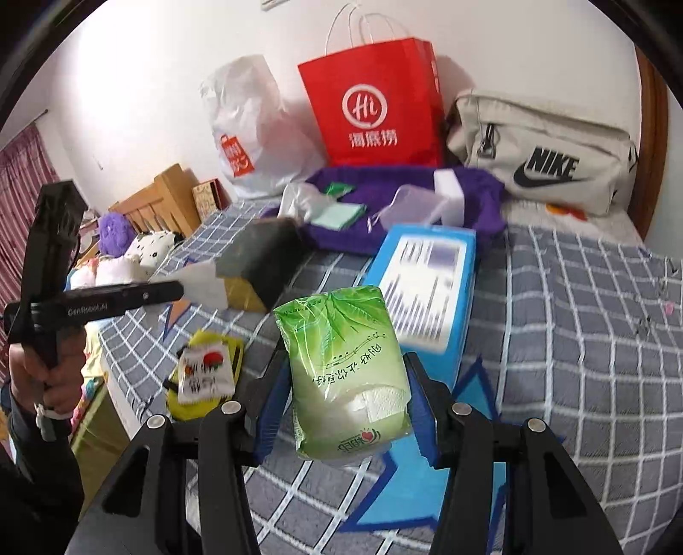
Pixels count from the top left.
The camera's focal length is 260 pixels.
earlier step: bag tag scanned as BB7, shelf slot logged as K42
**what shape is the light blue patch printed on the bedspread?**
a pointed star

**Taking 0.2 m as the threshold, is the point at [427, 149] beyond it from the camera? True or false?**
true

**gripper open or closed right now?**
partly open, around the green pack

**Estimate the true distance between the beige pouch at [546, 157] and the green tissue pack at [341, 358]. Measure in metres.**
The distance is about 0.421 m.

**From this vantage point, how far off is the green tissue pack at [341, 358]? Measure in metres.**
It's about 0.106 m away.

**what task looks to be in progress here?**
picking up a green tissue pack

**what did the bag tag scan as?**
BB7

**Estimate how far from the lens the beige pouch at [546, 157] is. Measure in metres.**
Its depth is about 0.277 m.

